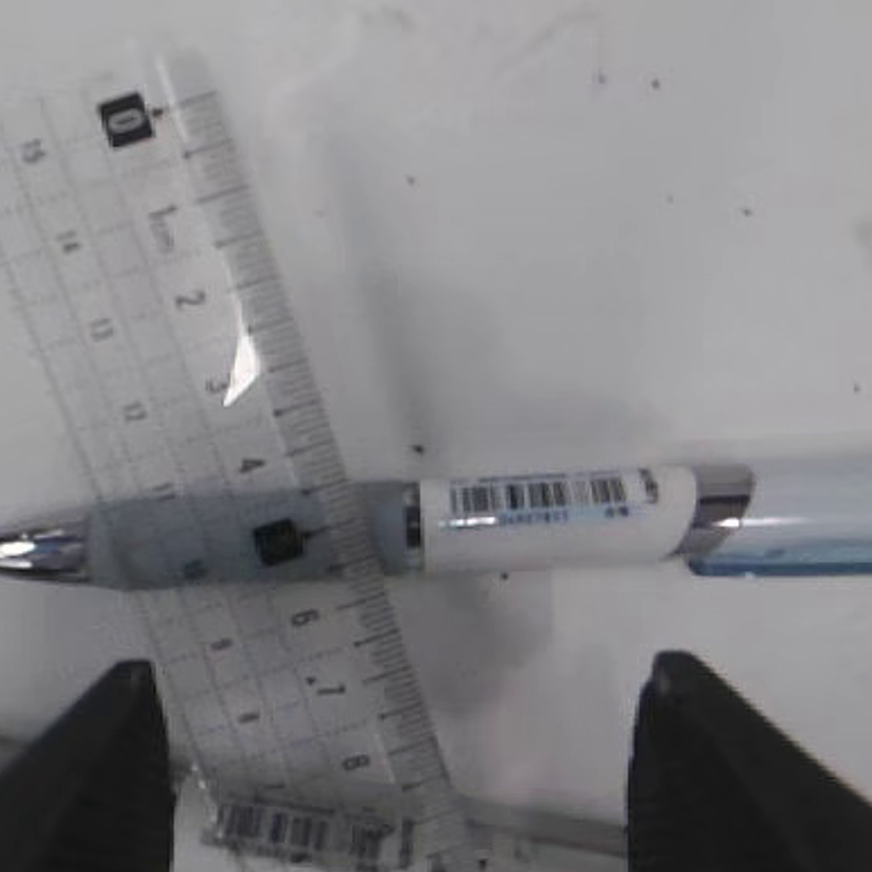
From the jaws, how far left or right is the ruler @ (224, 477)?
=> Left: 2.0cm
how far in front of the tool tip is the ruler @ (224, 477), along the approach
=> Approx. 1.9cm
